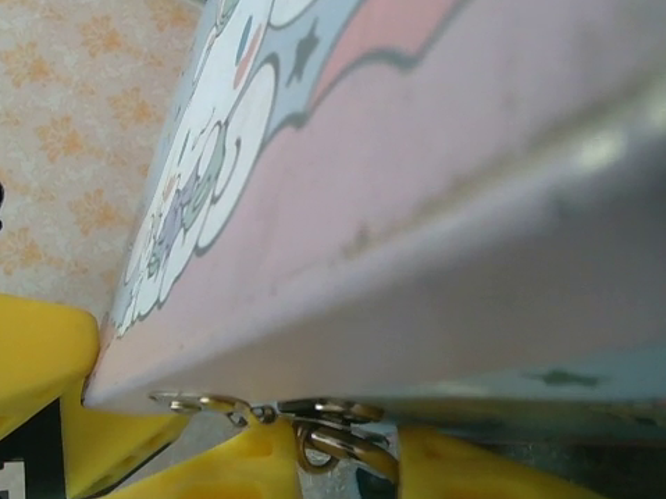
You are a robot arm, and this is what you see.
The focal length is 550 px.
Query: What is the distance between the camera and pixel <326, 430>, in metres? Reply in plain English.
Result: Relative to the camera, pixel <326, 430> sits at a depth of 0.093 m.
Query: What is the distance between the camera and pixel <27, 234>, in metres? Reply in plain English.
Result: Relative to the camera, pixel <27, 234> sits at a depth of 0.648 m.
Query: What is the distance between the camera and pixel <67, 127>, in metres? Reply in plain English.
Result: Relative to the camera, pixel <67, 127> sits at a depth of 0.670 m.
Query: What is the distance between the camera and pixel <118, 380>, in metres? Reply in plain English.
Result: Relative to the camera, pixel <118, 380> sits at a depth of 0.104 m.
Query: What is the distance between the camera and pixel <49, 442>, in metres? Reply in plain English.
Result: Relative to the camera, pixel <49, 442> sits at a depth of 0.199 m.
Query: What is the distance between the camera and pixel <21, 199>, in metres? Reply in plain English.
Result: Relative to the camera, pixel <21, 199> sits at a depth of 0.646 m.
